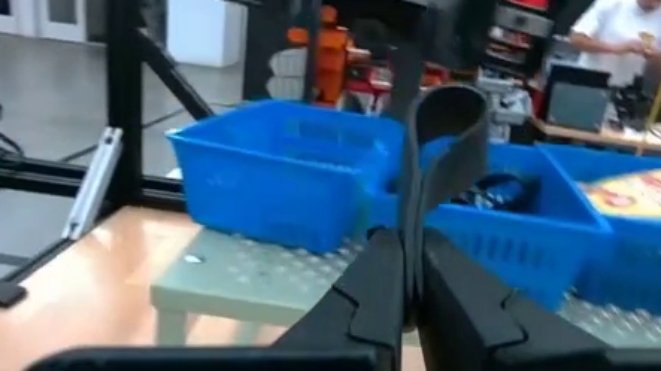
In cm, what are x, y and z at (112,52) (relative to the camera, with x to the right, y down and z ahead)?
(-27.1, -16.7, 60.5)

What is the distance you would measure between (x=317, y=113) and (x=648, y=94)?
266.4 cm

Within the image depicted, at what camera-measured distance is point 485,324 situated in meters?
0.062

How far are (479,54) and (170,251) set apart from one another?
45.4cm

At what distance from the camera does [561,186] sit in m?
0.272

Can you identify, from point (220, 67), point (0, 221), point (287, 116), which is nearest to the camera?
point (287, 116)

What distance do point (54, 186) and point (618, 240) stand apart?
0.690 meters

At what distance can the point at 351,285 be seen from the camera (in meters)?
0.075

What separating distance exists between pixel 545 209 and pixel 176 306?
0.713 ft

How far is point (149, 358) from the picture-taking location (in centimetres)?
3.5

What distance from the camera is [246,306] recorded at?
233mm

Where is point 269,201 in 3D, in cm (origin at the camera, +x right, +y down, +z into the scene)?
(-3.3, 0.9, 26.9)

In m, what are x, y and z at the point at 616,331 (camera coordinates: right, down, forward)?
(0.143, 0.073, 0.233)

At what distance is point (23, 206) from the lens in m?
2.484

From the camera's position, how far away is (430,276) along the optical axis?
0.274 feet

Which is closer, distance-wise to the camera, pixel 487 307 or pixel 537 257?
pixel 487 307

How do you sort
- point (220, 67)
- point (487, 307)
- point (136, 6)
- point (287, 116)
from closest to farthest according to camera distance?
point (487, 307), point (287, 116), point (136, 6), point (220, 67)

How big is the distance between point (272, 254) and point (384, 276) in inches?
7.95

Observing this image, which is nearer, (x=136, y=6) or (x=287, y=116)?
(x=287, y=116)

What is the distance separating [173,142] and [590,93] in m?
2.074

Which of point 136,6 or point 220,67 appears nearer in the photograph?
point 136,6

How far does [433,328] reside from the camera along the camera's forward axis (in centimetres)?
8.3

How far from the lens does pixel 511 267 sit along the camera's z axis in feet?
0.738
